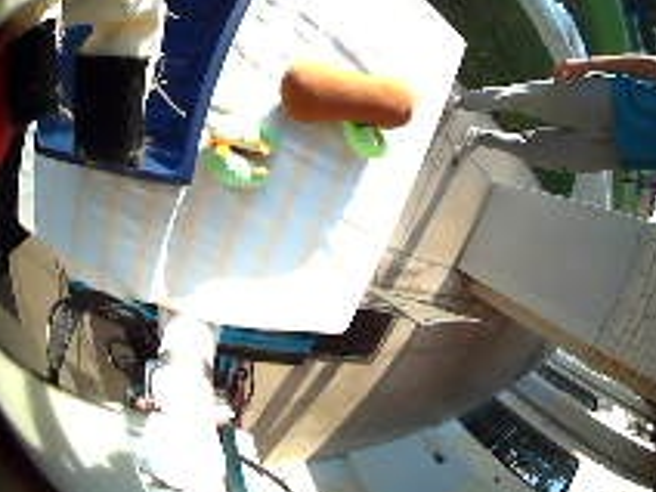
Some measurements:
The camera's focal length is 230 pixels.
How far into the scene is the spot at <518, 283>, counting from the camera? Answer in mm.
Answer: 1252
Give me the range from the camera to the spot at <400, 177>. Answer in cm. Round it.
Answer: 41
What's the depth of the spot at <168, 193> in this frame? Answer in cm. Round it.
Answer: 30
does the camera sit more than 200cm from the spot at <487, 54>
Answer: No
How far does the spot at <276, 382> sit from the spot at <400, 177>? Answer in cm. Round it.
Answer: 165
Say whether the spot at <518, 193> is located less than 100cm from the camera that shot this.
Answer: No
